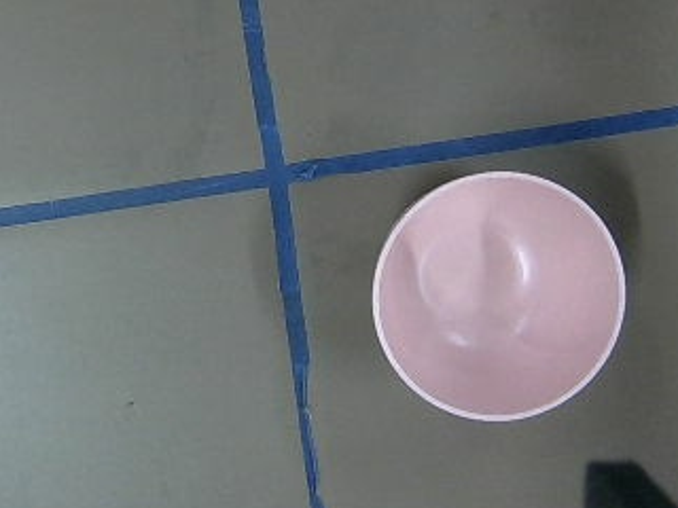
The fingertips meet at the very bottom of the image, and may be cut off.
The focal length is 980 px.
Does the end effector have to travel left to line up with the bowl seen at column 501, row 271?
No.
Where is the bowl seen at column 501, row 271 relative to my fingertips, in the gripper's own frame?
Right 13.9 centimeters, then down 5.0 centimeters, then forward 35.2 centimeters.
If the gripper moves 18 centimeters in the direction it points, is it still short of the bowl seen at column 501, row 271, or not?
Yes.
